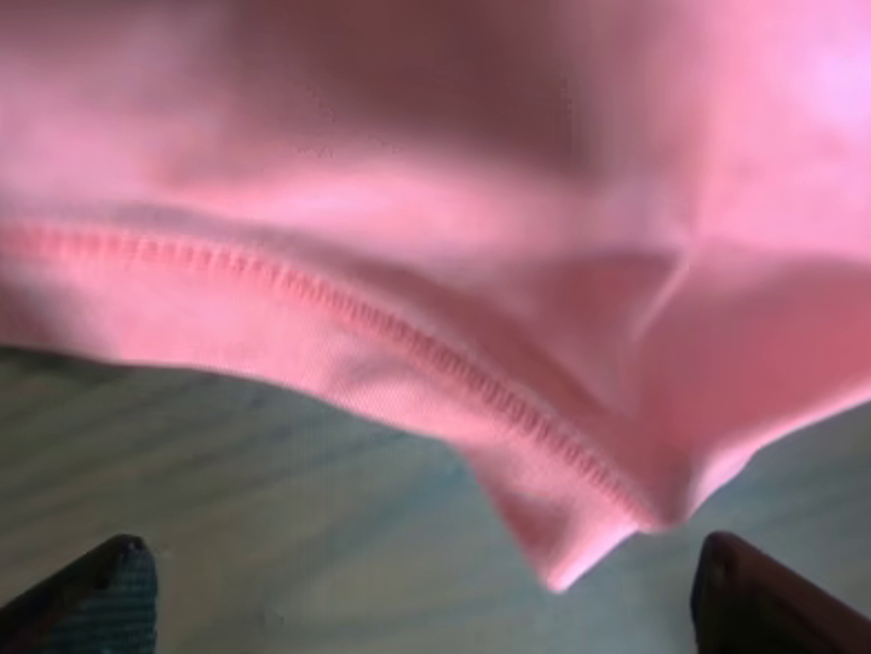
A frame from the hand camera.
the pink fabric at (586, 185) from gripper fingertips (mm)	57
